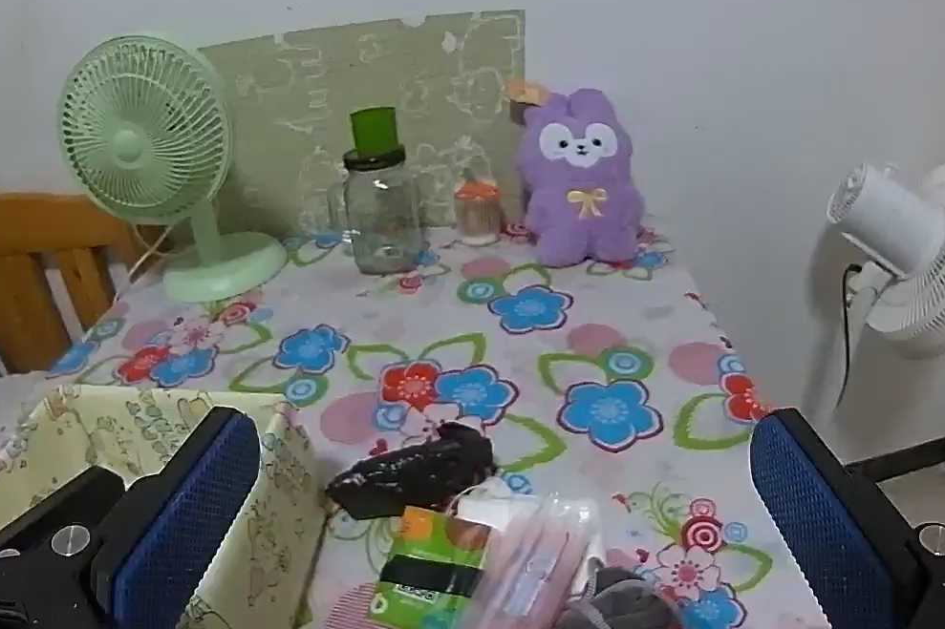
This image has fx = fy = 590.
If a divider is placed between the white fan at pixel <942, 242> and the purple plush rabbit, on which side of it in the image does the white fan at pixel <942, 242> end up, right or left?

right

Pushing the green desk fan at pixel <146, 136> in a straight line until it touches the white fan at pixel <942, 242>: which way does the green desk fan at pixel <146, 136> travel in the camera's view, left or right?

right

The gripper is over the green desk fan at pixel <146, 136> and must go to the purple plush rabbit. Which way across the image should it move, left or right?

right

